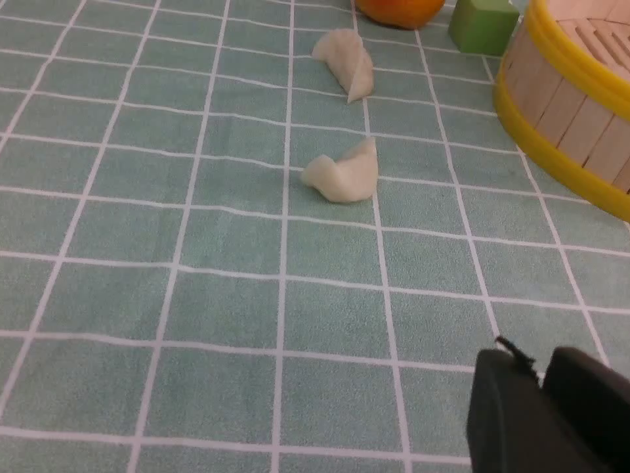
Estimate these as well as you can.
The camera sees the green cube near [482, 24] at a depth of 42.9 centimetres.
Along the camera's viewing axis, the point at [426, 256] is 29.1 centimetres out.
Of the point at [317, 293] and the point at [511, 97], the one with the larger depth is the point at [511, 97].
